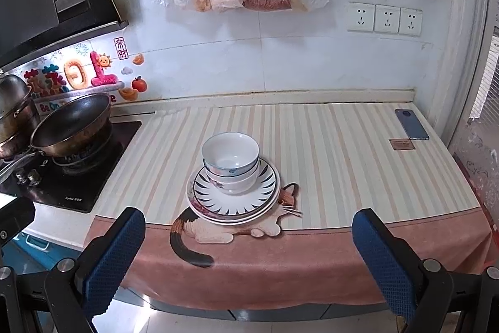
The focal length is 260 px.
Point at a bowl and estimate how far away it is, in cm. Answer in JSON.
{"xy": [229, 153], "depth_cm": 52.0}
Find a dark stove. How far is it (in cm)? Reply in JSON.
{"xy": [72, 182], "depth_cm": 60.7}
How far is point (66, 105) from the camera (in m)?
0.717
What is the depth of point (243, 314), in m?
0.772
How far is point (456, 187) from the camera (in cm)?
46.0
